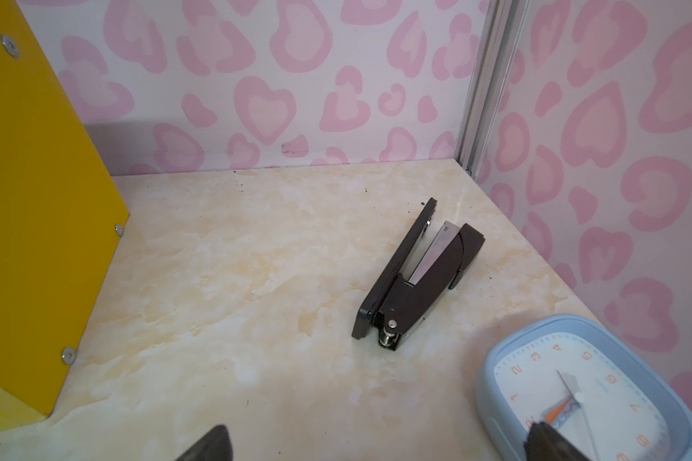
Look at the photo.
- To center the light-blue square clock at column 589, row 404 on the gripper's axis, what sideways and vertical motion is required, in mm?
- You'd move 116 mm to the right and 47 mm down.
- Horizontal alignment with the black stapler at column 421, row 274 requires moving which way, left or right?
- Pretty sure it's right.
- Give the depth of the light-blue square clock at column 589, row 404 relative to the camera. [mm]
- It's 163 mm away.
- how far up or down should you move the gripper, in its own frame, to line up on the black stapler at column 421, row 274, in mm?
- The up/down offset of the black stapler at column 421, row 274 from the tool axis, in the end effector's frame, is 24 mm down.
